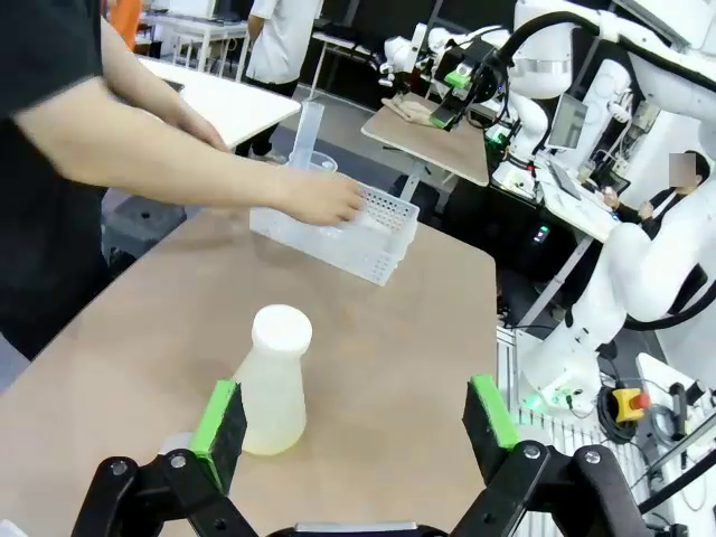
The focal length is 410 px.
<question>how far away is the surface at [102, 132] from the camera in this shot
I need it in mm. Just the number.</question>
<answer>342</answer>
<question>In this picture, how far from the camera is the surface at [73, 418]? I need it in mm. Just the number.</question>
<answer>357</answer>
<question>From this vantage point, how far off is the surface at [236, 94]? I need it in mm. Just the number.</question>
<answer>1291</answer>
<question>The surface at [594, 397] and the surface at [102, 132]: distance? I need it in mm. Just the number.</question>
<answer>1017</answer>
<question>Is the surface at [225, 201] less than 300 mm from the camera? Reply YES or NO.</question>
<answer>NO</answer>
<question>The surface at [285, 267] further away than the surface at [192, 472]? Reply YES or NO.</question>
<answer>YES</answer>
